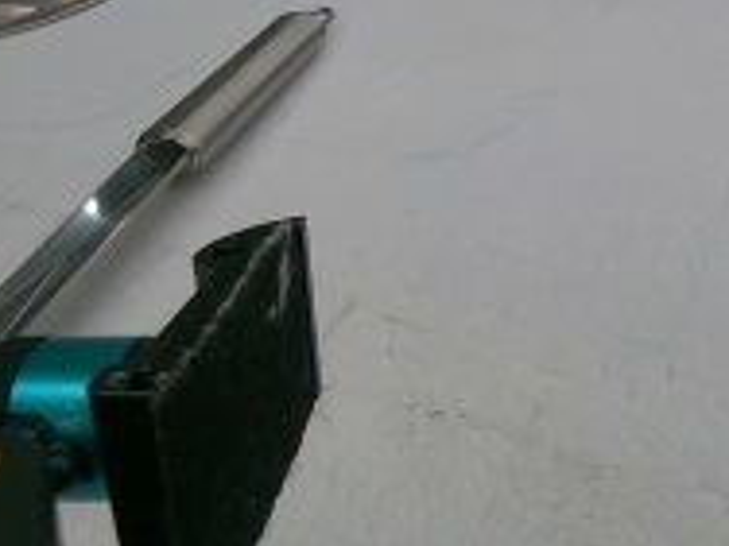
estimated depth of the surface at (308, 544): 0.16 m
the surface at (316, 238) depth from viewpoint: 0.23 m
camera range to the surface at (513, 102): 0.28 m
Distance (the surface at (723, 137), the surface at (447, 187)): 0.09 m
the surface at (447, 187) camera distance: 0.24 m
distance from camera to the surface at (723, 137): 0.24 m
